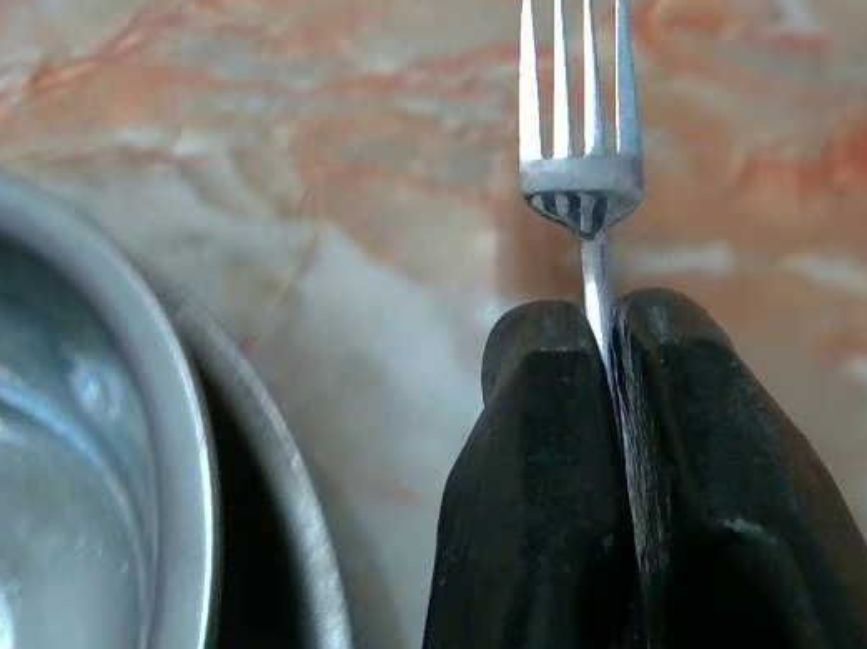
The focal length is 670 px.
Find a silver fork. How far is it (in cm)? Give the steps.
Pixel: (584, 190)
Opposite edges: (520, 181), (643, 181)
Size in pixels = 643 - 520 = 123 px
Real size ~ 2.4 cm
Distance = focal length * real size / size in pixels = 670 * 2.4 / 123 = 13.1 cm
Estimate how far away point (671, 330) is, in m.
0.08
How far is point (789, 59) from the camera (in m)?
0.20
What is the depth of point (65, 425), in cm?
10.9
